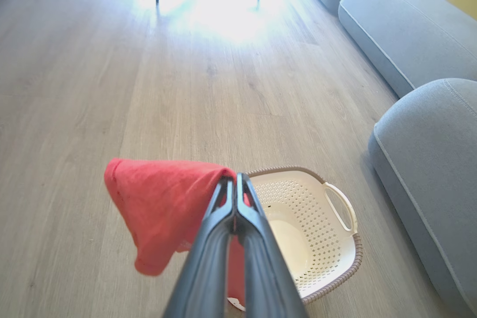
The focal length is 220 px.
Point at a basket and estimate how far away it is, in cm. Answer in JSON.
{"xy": [319, 243], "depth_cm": 49.6}
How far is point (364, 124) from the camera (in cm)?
89.2
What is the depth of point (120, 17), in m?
0.938
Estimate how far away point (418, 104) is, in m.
0.552
